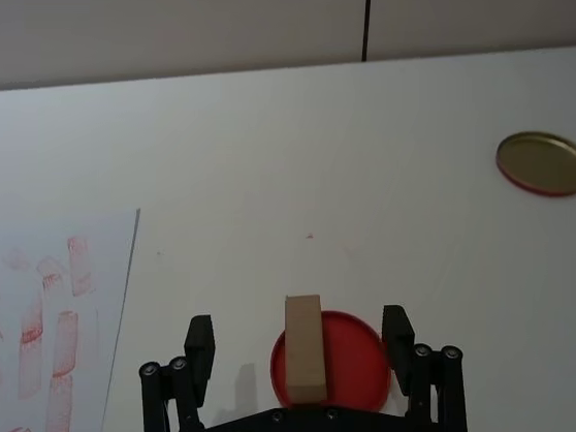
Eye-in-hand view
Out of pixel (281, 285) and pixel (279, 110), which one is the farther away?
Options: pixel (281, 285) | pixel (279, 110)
pixel (279, 110)
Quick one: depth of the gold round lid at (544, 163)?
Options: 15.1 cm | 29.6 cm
29.6 cm
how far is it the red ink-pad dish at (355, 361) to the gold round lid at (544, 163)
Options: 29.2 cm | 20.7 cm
20.7 cm
